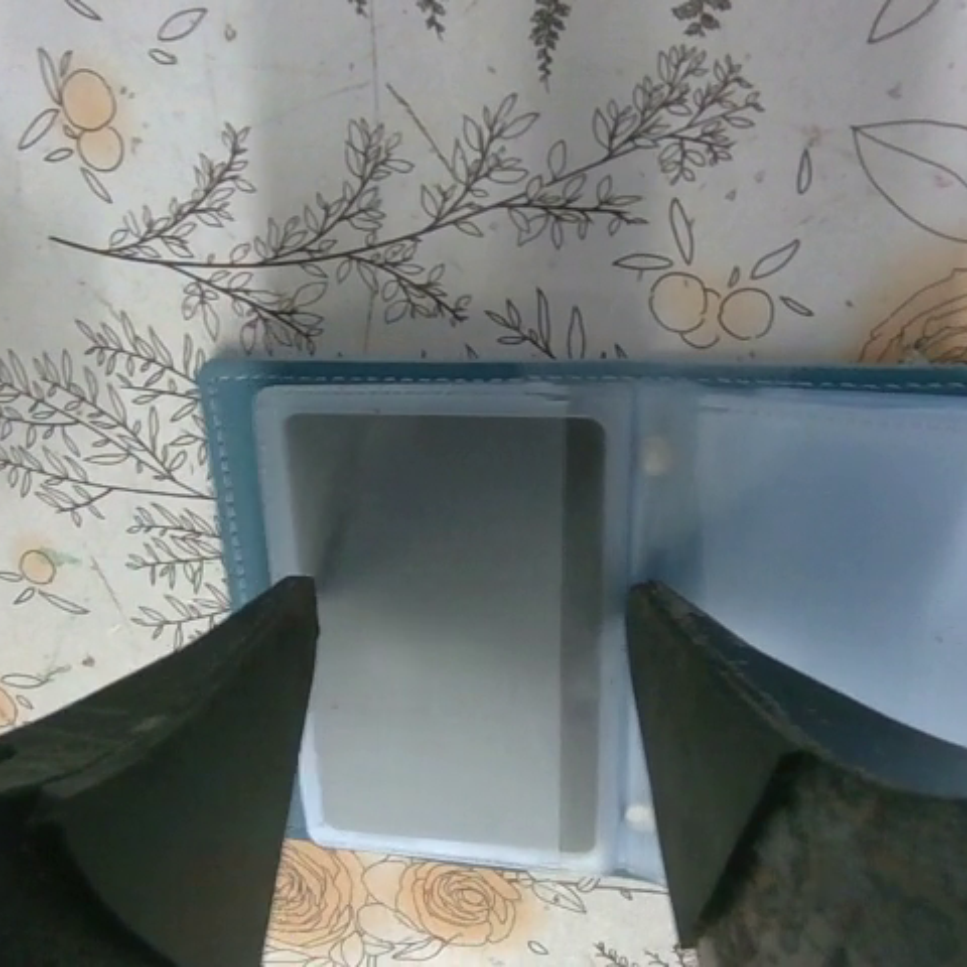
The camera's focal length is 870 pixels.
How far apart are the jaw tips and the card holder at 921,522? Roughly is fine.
Approximately 7 cm

